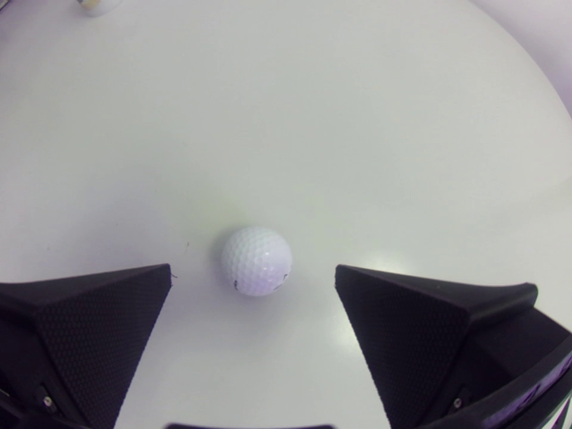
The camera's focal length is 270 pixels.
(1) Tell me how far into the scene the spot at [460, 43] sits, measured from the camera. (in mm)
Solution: The depth is 267 mm.
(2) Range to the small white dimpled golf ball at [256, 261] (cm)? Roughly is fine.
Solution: It's about 15 cm away.
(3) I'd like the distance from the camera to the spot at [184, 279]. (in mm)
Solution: It's about 182 mm away.
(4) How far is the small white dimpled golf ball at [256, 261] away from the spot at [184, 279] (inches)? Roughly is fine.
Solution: I'd say 3 in.
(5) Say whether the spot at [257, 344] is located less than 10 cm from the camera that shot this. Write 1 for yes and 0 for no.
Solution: 0
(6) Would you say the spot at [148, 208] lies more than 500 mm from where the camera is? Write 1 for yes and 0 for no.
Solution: 0
